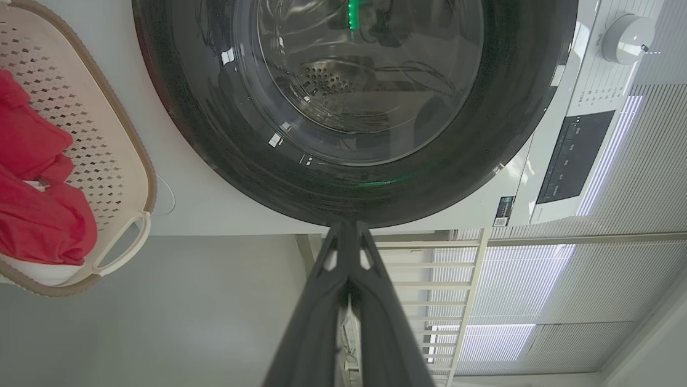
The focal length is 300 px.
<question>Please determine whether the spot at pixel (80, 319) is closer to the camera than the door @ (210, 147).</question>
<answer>Nope</answer>
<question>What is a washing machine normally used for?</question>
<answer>It is normally used for washing clothes and other fabrics.</answer>
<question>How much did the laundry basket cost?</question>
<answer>The photo can't tell.</answer>
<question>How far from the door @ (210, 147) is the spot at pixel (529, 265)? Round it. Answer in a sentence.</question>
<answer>The distance separating the spot at pixel (529, 265) and the door @ (210, 147) is roughly 221cm.</answer>
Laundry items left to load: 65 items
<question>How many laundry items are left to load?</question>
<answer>65 items</answer>
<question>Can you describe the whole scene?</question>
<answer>The view is turned sideways and shows a white front-loading washing machine with a round dark-rimmed door. A pale basket holding red fabric sits at the left, and a dark gripper reaches in from the bottom edge. Pale rails and ribbed panels are visible in the background at the lower right.</answer>
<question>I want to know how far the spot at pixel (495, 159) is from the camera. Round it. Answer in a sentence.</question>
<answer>The camera depth at the spot at pixel (495, 159) is 39cm.</answer>
